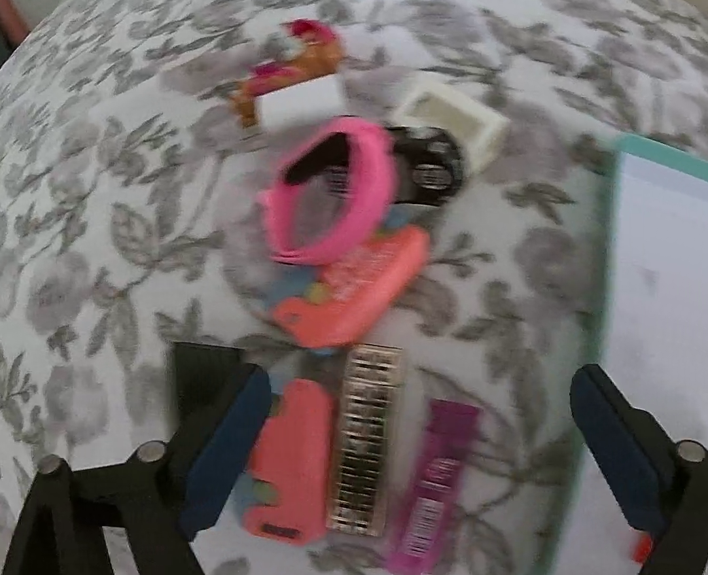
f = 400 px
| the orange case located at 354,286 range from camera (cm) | 16.4 |
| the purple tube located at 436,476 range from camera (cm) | 14.5 |
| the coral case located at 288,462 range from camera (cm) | 14.7 |
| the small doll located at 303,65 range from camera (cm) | 21.0 |
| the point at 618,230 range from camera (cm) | 16.8 |
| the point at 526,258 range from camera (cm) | 17.7 |
